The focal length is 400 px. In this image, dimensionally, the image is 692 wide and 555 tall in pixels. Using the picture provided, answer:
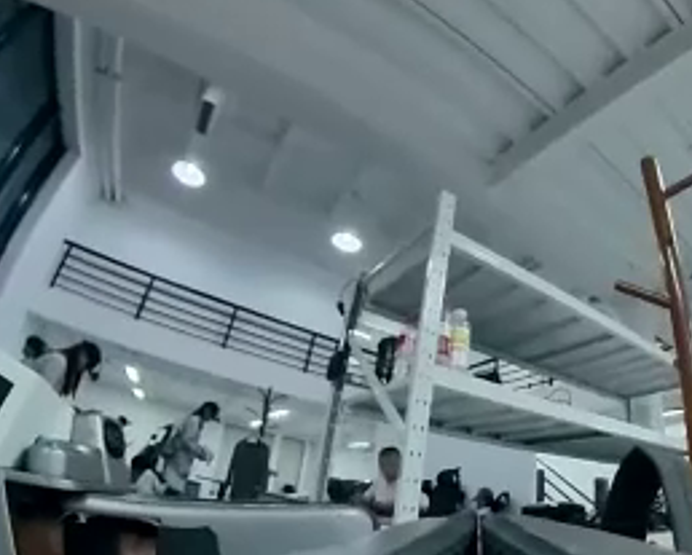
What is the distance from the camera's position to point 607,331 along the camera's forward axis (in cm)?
136.0

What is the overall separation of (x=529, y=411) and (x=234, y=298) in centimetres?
598.9

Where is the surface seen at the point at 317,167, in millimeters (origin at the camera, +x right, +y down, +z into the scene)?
(-333, -1202, 4533)

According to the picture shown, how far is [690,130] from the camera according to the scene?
1498mm

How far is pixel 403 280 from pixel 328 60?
3.995ft

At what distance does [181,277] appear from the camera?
6.60 m

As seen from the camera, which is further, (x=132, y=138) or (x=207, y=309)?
(x=207, y=309)

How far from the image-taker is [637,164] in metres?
1.80

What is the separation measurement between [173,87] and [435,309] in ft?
15.47

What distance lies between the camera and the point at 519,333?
1.61 metres

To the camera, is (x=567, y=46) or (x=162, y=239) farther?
(x=162, y=239)

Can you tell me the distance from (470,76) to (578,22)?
0.55 m

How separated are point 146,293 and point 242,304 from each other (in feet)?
5.21

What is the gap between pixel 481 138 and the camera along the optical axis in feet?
6.65

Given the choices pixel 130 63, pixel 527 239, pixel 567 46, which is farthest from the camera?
pixel 130 63

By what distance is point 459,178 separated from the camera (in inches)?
85.69

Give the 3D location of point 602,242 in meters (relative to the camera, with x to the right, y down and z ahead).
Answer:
(1.744, -0.273, 2.417)

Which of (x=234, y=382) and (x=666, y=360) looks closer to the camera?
(x=666, y=360)

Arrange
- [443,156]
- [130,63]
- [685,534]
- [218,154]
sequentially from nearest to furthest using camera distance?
1. [685,534]
2. [443,156]
3. [130,63]
4. [218,154]

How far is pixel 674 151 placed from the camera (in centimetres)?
163.4

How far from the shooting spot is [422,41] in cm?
168.6

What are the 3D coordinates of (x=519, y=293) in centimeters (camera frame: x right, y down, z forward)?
(59.4, 5.2, 131.5)

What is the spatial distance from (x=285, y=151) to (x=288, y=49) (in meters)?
2.56
